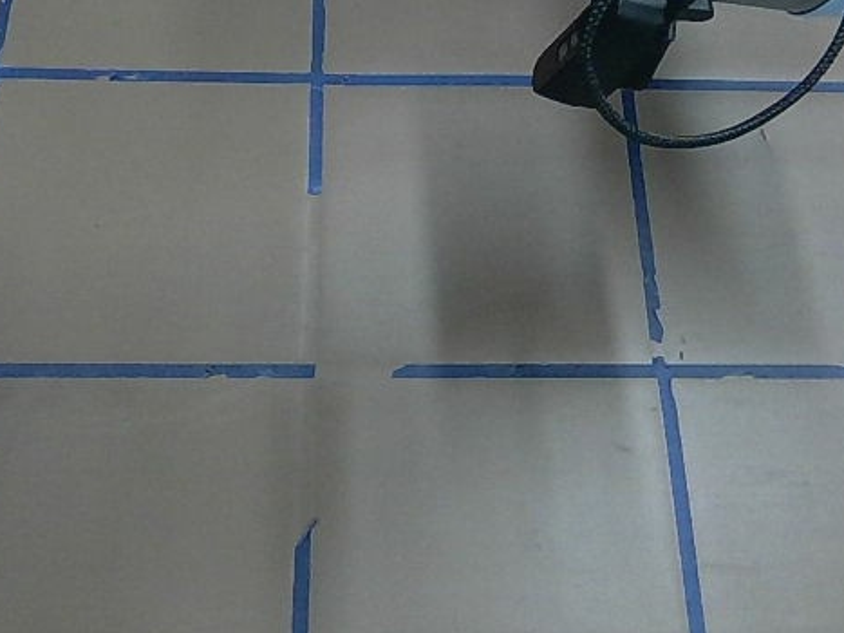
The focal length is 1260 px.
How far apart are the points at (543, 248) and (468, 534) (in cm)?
21.2
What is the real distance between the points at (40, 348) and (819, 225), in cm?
56.2
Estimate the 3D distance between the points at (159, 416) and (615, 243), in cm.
34.1
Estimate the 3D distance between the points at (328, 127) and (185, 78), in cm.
11.7
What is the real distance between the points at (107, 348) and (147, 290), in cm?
4.8
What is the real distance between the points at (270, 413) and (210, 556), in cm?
9.9
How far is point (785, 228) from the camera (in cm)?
92.2
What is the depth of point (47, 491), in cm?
80.4
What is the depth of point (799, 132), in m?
0.96
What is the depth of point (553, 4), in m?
1.02
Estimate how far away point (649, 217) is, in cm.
92.3
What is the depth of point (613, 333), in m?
0.87
